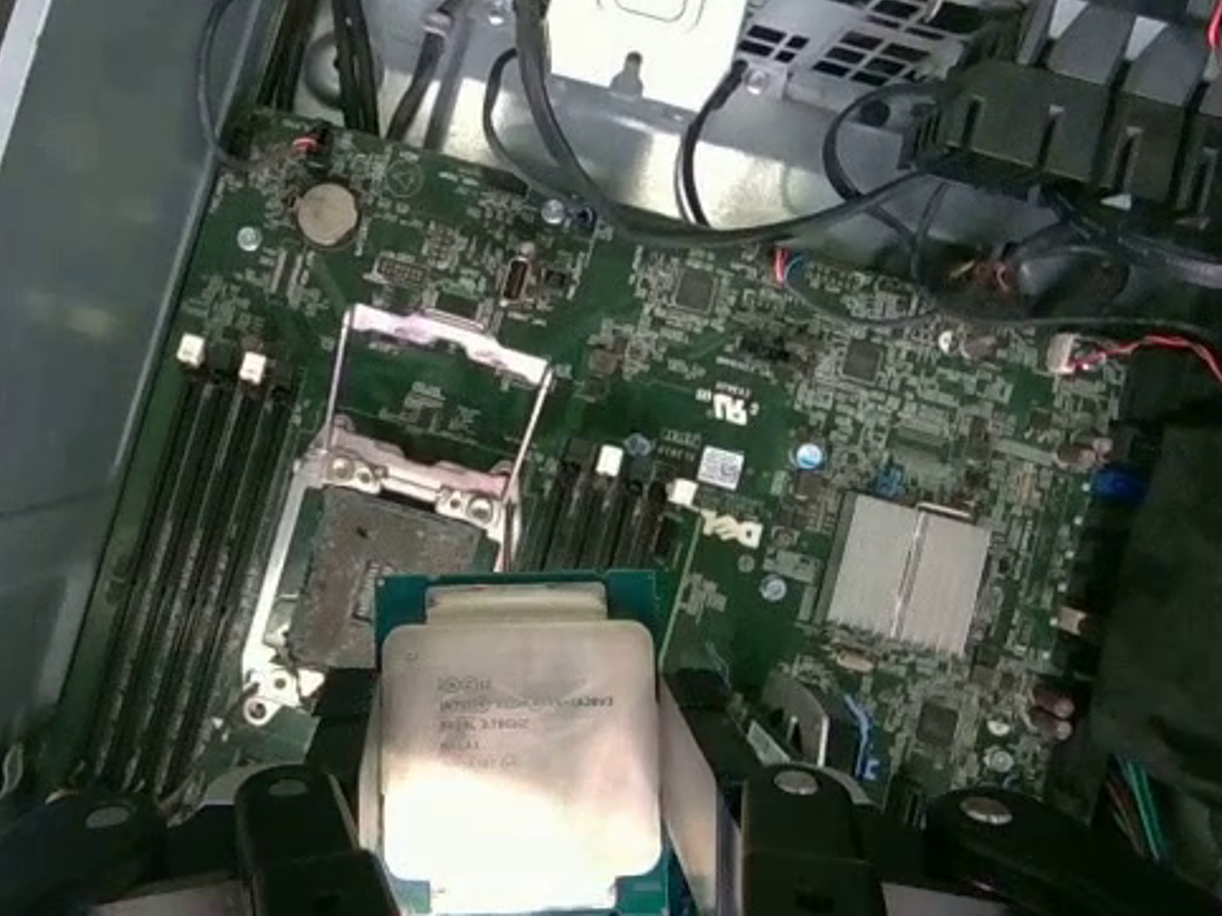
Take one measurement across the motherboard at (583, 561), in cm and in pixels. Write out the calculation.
Actual span ≈ 30.3 cm
Edge pixels: (137, 437), (1046, 690)
Apparent span = √((1046 − 137)² + (690 − 437)²) = 944 px
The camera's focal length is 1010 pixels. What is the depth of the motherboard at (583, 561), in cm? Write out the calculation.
Distance = focal length × actual span ÷ apparent span = 1010 × 30.3 ÷ 944 = 32.4 cm
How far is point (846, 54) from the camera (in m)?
0.320
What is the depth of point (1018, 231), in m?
0.327
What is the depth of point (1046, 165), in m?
0.254
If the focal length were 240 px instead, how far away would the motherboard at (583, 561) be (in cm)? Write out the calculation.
Distance = focal length × actual span ÷ apparent span = 240 × 30.3 ÷ 944 = 7.7 cm
